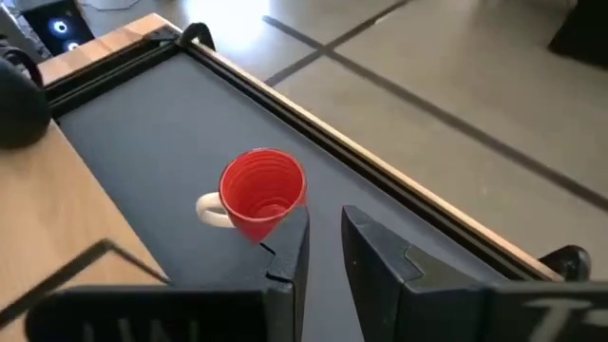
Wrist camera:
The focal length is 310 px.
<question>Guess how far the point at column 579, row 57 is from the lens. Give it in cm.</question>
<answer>Seen from the camera, the point at column 579, row 57 lies at a depth of 184.5 cm.</answer>
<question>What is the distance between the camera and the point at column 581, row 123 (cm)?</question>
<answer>The estimated depth of the point at column 581, row 123 from the camera is 155.9 cm.</answer>
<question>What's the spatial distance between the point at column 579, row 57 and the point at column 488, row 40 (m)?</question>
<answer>A straight line from the point at column 579, row 57 to the point at column 488, row 40 would be 0.503 m long.</answer>
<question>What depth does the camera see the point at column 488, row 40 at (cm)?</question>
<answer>Seen from the camera, the point at column 488, row 40 lies at a depth of 202.0 cm.</answer>
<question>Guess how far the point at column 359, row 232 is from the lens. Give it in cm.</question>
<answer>The depth of the point at column 359, row 232 is 8.5 cm.</answer>
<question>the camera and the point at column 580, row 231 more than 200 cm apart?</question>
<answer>Nope</answer>
